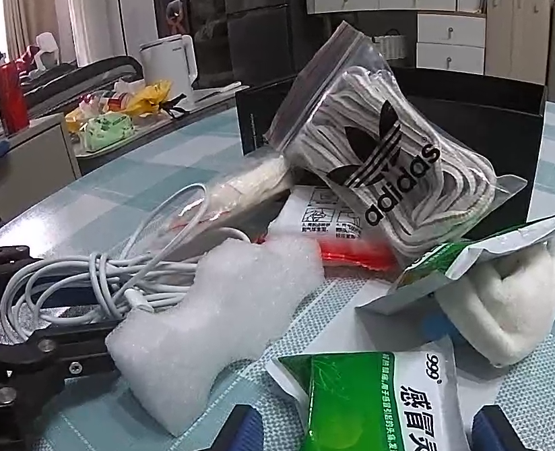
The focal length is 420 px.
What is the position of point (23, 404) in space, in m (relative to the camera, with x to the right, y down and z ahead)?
(-0.084, 0.049, 0.105)

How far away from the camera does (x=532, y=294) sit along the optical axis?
4.67 inches

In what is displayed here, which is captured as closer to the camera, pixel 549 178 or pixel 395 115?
pixel 395 115

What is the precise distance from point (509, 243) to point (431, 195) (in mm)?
50

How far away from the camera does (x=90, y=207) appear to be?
12.92 inches

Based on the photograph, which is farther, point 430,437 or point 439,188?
point 439,188

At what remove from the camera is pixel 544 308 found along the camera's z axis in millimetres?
119

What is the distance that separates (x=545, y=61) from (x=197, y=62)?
2.362m

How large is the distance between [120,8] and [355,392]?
3713 millimetres

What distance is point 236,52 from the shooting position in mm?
2518

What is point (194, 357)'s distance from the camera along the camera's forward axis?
0.420ft

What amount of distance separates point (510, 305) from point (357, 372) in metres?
0.055

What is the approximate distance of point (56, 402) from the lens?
14.7 cm

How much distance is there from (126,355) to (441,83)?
268mm

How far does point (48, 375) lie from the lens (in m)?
0.120

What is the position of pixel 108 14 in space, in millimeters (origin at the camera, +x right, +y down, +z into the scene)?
(-1550, -1890, 3087)

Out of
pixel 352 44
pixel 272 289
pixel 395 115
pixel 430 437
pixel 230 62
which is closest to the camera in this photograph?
pixel 430 437

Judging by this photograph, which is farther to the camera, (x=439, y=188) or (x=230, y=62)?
(x=230, y=62)

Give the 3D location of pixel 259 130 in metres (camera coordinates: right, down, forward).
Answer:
(-0.012, -0.059, 0.252)

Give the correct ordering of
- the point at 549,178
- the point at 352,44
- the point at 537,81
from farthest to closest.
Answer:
the point at 537,81 → the point at 549,178 → the point at 352,44

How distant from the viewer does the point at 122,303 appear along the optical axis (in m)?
0.160

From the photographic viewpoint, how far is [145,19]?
2.889 m

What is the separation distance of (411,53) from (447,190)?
6.978 feet
